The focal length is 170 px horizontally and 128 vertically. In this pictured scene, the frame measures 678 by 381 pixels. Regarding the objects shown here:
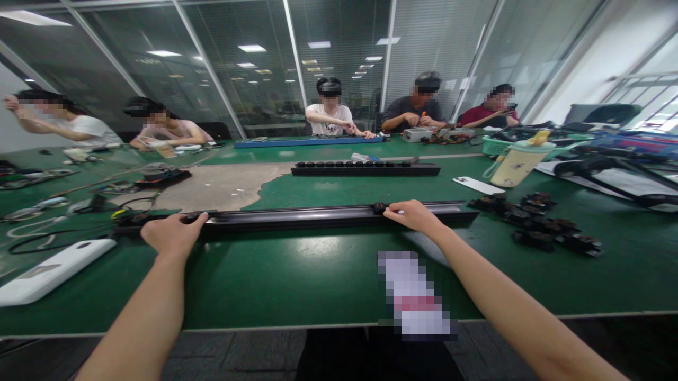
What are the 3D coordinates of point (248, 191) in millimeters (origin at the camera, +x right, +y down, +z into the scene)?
(-350, -21, 619)

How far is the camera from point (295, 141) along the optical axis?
3.921 feet

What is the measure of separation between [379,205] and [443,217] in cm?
23.2

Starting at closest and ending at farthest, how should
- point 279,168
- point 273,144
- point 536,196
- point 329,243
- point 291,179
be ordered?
point 329,243, point 536,196, point 291,179, point 279,168, point 273,144

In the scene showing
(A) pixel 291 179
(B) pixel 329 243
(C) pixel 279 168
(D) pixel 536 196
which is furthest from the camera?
(C) pixel 279 168

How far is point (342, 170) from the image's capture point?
722 mm

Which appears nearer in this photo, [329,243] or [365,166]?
[329,243]

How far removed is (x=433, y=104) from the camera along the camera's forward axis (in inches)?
53.68

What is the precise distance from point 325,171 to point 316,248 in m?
0.470

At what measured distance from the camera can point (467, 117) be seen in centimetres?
186.6

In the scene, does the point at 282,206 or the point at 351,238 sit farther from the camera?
the point at 282,206

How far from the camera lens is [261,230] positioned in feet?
1.424

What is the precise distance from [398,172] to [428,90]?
1.165m

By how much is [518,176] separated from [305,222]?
2.258ft

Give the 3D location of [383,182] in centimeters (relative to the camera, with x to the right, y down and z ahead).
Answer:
(16.6, -7.2, 65.6)

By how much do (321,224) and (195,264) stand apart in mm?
284

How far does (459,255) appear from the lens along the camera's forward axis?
0.269 m

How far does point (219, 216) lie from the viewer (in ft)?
1.487

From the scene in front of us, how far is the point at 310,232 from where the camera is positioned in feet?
1.362

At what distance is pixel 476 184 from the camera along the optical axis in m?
0.588

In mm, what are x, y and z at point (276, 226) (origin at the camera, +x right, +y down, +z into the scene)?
(-171, 107, 433)

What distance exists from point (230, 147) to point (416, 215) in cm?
153.0

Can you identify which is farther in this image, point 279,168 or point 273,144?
point 273,144
